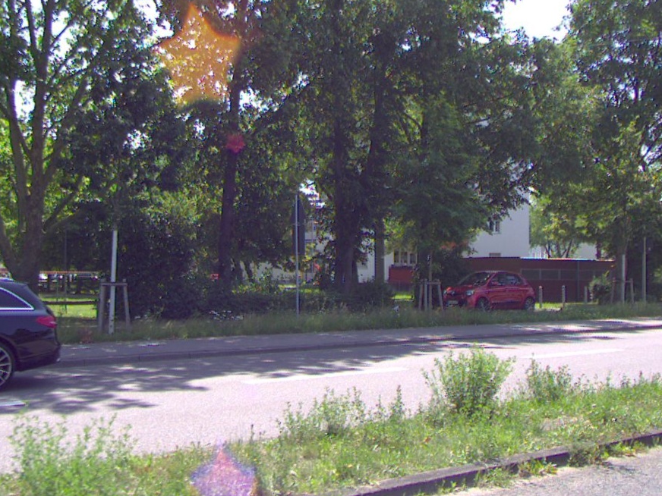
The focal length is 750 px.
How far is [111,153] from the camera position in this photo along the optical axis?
52.6ft

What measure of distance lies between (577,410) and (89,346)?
630 cm

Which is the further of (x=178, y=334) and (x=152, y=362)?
(x=178, y=334)

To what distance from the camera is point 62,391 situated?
27.8 ft

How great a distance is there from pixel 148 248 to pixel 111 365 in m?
9.81

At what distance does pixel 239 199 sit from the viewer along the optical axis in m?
22.7

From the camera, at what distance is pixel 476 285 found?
27047 mm

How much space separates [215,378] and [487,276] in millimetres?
19054

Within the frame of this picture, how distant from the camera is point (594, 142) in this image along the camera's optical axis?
36923 mm

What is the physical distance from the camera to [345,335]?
15976 mm

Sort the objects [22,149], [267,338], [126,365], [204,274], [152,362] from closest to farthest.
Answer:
[126,365] < [152,362] < [267,338] < [22,149] < [204,274]

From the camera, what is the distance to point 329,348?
14089 mm

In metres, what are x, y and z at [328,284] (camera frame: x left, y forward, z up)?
(0.15, 25.61, -1.21)

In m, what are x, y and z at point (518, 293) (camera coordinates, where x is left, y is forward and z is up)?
(-6.76, 28.40, -1.61)

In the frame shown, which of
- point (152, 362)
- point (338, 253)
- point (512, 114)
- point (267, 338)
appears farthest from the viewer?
point (512, 114)

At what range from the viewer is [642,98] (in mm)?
32540

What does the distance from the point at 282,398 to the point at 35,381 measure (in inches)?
138

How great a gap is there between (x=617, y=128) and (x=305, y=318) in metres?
16.2

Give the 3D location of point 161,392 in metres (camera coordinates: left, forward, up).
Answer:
(1.98, 8.51, -1.62)

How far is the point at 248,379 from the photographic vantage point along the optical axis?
967 cm

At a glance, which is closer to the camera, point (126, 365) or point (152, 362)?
point (126, 365)

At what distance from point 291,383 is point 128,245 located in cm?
1186

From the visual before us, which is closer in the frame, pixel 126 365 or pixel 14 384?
pixel 14 384
